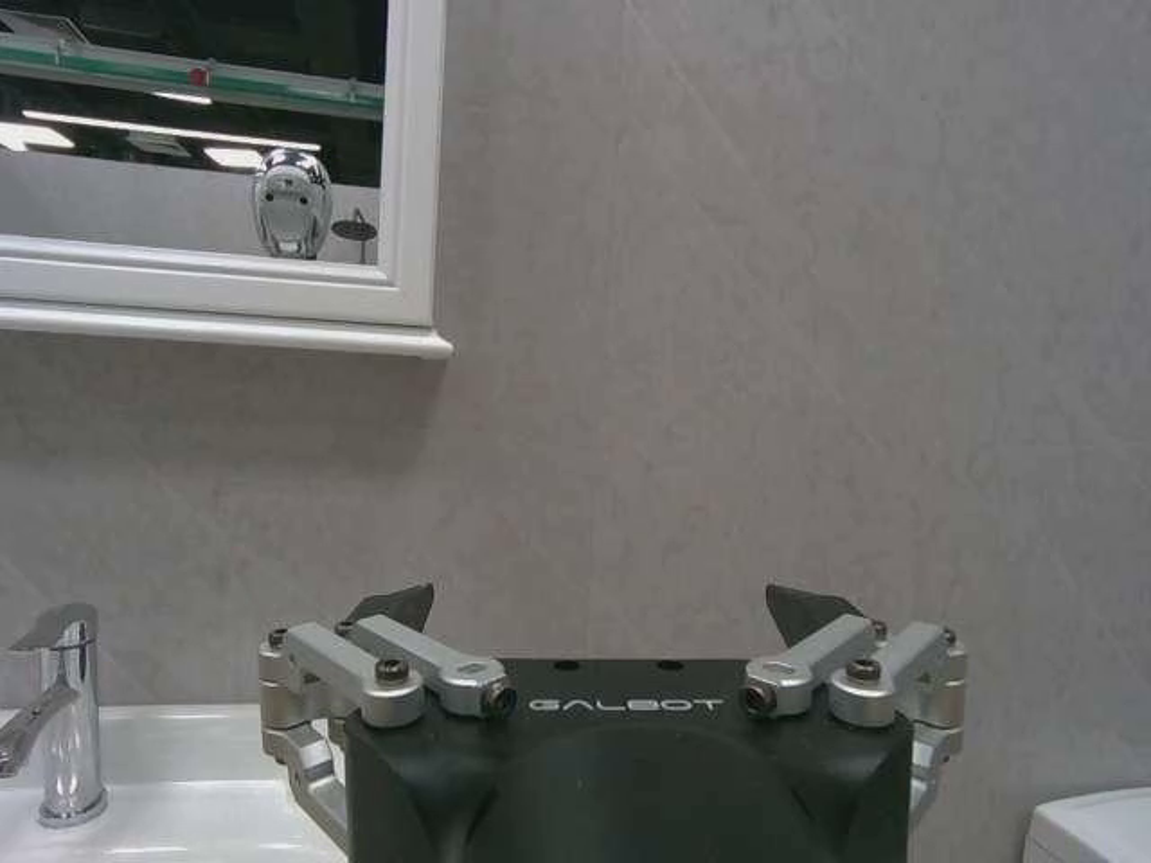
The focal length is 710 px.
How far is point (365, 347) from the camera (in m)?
0.618
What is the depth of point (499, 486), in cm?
75.7
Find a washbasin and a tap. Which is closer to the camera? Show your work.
Washbasin: pixel (198, 795), depth ≈ 67.6 cm
Tap: pixel (62, 720), depth ≈ 61.2 cm
Comparison: 61.2 < 67.6
Answer: tap
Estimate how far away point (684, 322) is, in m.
0.781
